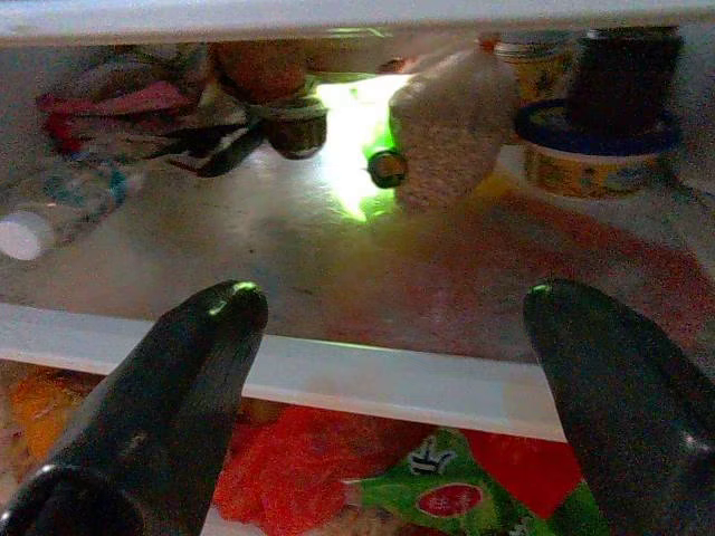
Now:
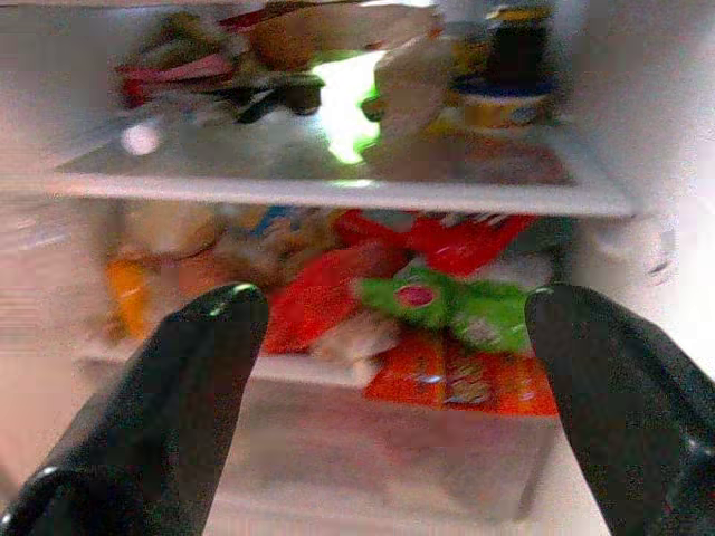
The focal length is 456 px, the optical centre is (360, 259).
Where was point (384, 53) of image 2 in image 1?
[409, 77]
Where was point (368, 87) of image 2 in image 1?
[382, 130]
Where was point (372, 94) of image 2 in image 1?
[387, 144]
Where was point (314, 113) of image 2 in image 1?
[314, 154]
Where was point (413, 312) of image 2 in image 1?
[446, 522]
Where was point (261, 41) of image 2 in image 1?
[229, 64]
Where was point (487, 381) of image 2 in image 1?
out of view
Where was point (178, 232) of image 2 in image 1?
hidden
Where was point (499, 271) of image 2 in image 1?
hidden
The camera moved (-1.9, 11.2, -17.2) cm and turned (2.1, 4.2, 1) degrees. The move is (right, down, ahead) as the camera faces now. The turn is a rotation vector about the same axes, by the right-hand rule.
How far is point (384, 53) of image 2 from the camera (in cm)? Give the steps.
Same point in image 1: (409, 77)
Lens distortion: small
Without the rotation = (409, 77) rotated by (-2.1, -4.2, -1) degrees = (372, 96)
Shift in y = 96 − 53 = 43 px
Pixels from centre = 96 − 259 = -163 px
Depth = (focal length × move down − pixels from centre × move ahead) ÷ shift = (456 × 11.2 − (-163) × (-17.2)) ÷ 43 = (5107.2 − 2803.6) ÷ 43 = 2303.6 ÷ 43 = 53.6 cm
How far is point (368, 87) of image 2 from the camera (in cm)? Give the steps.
Same point in image 1: (382, 130)
Lens distortion: small
Without the rotation = (382, 130) rotated by (-2.1, -4.2, -1) degrees = (346, 148)
Shift in y = 148 − 87 = 61 px
Pixels from centre = 148 − 259 = -111 px
Depth = (focal length × move down − pixels from centre × move ahead) ÷ shift = (456 × 11.2 − (-111) × (-17.2)) ÷ 61 = (5107.2 − 1909.2) ÷ 61 = 3198 ÷ 61 = 52.4 cm
